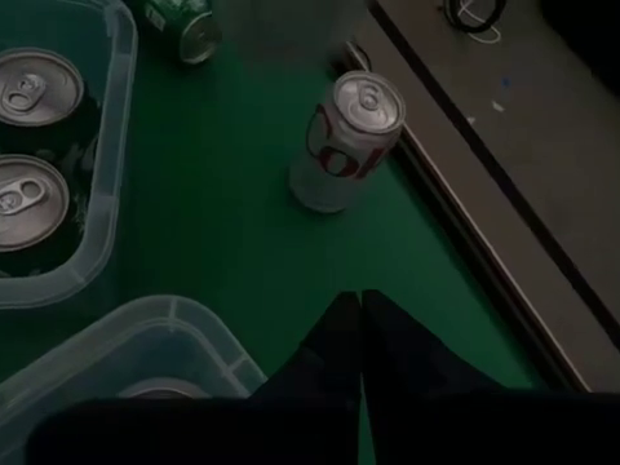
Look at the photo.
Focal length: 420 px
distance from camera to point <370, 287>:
37.7cm
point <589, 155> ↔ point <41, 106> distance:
208.1cm
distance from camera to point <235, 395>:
18.4cm
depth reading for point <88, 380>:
18.0cm
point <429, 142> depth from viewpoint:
159.6cm
